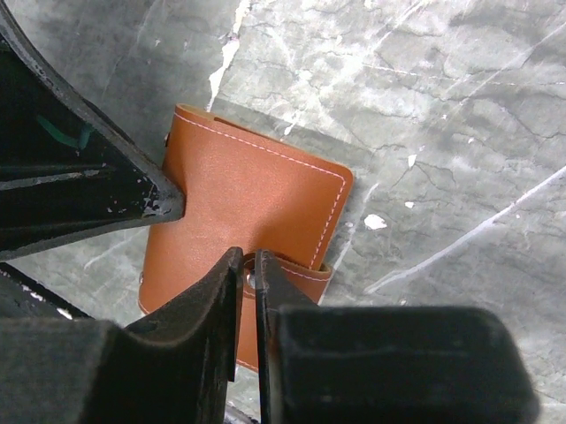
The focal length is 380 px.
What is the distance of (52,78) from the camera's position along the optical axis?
0.348 feet

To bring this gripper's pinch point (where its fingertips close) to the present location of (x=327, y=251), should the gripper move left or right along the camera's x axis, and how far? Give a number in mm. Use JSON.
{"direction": "right", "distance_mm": 32}

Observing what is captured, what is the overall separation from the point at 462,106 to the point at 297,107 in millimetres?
60

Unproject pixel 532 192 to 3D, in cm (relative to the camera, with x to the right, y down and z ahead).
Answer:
(9.0, -0.7, 14.1)

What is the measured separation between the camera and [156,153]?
17.7cm

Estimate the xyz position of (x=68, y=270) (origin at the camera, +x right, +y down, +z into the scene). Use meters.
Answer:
(-0.124, 0.034, 0.215)

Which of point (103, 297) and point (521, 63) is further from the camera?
point (103, 297)

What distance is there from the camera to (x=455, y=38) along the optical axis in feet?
0.43

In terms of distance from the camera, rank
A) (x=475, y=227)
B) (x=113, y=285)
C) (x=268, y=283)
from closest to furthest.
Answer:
(x=268, y=283), (x=475, y=227), (x=113, y=285)

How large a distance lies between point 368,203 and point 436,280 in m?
0.04

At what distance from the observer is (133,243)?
0.20m

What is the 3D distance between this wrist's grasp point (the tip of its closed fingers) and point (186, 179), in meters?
0.04

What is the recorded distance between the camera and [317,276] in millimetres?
154

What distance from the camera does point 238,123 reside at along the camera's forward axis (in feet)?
0.53

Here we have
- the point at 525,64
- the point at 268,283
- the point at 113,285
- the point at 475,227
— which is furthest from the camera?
the point at 113,285

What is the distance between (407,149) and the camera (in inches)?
5.82

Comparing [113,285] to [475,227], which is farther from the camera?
[113,285]

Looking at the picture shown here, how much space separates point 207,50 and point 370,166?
0.08m

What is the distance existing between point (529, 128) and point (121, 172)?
0.14 metres

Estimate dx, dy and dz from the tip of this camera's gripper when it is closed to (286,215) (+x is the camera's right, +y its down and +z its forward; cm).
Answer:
(1.5, -1.7, 0.2)

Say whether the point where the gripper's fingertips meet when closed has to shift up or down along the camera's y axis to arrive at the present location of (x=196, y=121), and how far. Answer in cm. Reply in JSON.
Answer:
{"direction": "up", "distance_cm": 5.4}

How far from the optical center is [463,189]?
0.15 m

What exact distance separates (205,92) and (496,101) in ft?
0.36

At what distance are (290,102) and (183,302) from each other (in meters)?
0.10

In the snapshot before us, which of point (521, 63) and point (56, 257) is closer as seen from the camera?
point (521, 63)

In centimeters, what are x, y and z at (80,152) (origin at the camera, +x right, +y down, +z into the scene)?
(-6.8, -2.0, 12.6)

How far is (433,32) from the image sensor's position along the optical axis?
0.13 m
